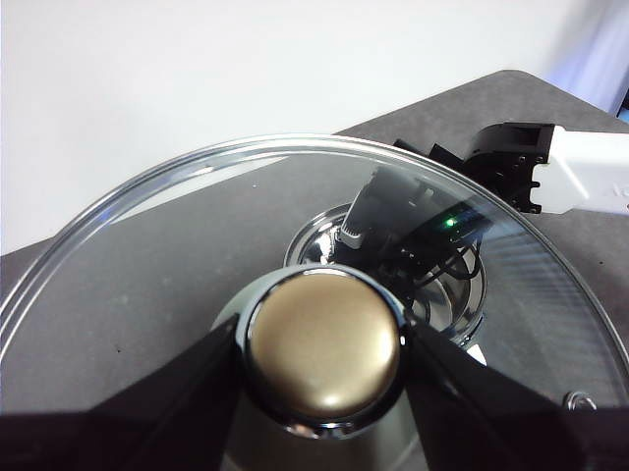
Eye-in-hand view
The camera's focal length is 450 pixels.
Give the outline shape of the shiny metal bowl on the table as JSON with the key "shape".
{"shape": "round"}
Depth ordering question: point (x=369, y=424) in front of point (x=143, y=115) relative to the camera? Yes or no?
Yes.
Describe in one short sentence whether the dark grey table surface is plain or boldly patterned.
The dark grey surface is mostly plain, with no bold pattern.
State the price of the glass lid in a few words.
Can't tell from the photo.
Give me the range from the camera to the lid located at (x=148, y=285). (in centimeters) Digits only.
70.8
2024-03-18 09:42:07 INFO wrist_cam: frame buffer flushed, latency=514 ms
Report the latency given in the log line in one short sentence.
The logged latency is 514 ms.
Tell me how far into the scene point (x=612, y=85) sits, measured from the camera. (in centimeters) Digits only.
150.9
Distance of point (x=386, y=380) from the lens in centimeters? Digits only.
9.9
